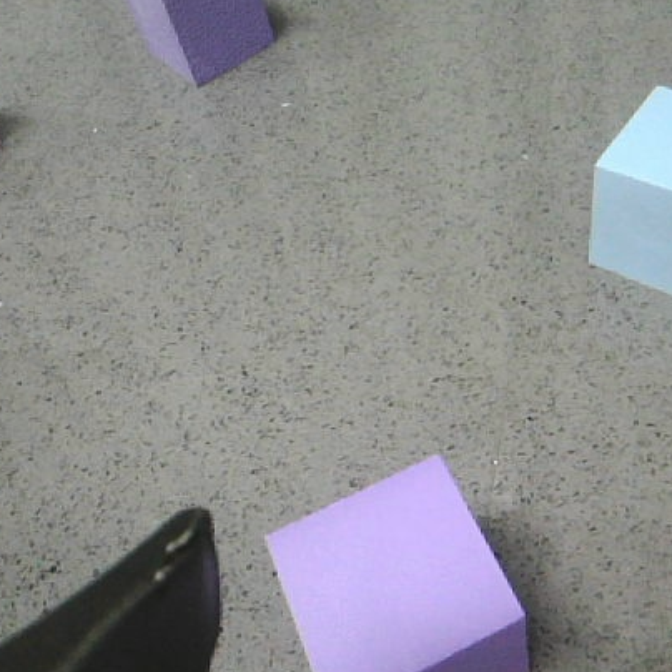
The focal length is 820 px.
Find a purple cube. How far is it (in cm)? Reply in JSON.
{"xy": [408, 612], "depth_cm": 23.9}
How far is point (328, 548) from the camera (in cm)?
25.2
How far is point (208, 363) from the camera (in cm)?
37.5
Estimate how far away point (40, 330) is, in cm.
39.6
